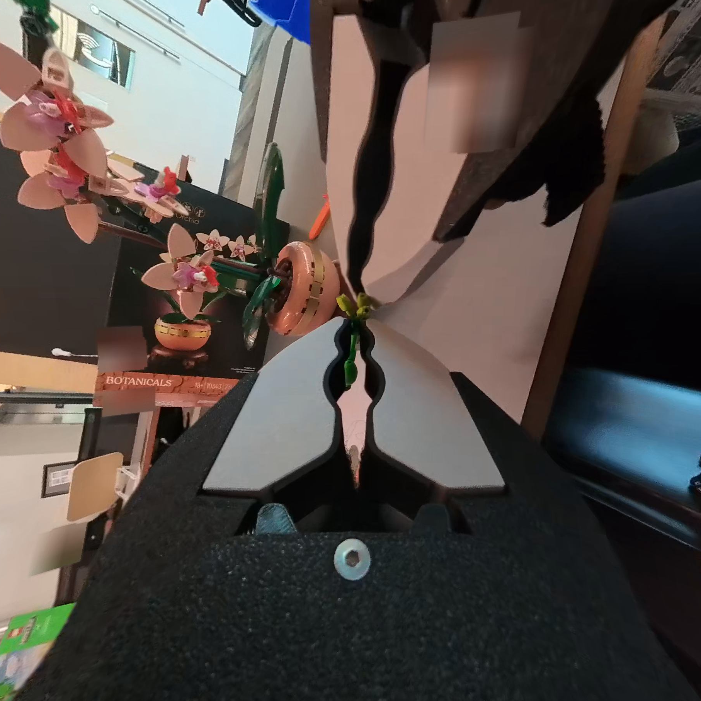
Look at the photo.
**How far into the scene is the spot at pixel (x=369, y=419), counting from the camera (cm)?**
Maybe 7.9 cm.

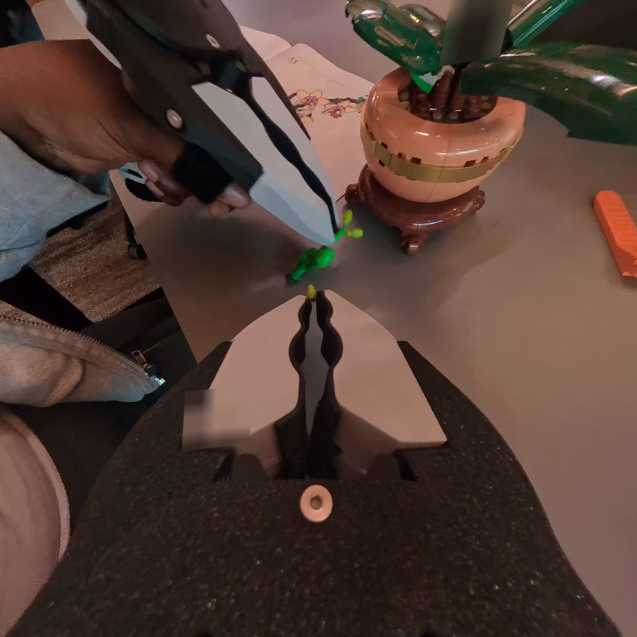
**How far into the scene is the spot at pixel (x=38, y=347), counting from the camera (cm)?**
Maybe 19.5 cm.

